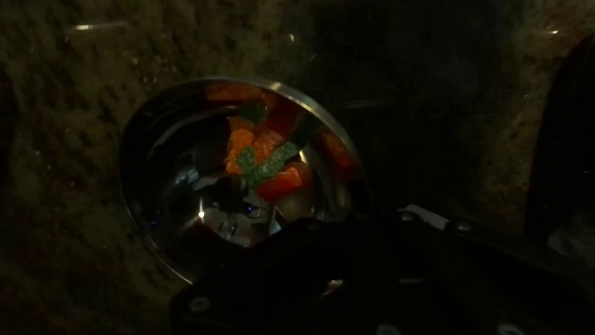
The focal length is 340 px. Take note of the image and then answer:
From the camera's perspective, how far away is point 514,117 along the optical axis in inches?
12.75

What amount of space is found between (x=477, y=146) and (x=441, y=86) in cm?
7.3

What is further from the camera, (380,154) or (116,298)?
(116,298)

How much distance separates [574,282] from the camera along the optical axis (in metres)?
0.093

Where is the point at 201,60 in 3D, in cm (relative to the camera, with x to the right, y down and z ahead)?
(-8.8, -9.7, 30.6)

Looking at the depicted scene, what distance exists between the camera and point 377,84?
31.3cm

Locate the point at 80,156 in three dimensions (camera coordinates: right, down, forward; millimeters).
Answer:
(-222, -12, 345)

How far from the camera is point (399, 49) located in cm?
30.1

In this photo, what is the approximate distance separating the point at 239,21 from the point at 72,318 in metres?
0.418

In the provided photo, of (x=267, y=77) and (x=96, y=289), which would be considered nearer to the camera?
(x=267, y=77)

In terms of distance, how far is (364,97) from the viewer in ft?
1.043

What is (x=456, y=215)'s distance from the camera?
0.367 meters

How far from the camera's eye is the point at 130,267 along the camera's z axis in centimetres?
40.0

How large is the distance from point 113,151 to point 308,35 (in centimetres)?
22.4

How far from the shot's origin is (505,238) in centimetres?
11.4

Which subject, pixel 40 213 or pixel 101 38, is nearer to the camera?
pixel 101 38

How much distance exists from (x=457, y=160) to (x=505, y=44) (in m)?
0.111
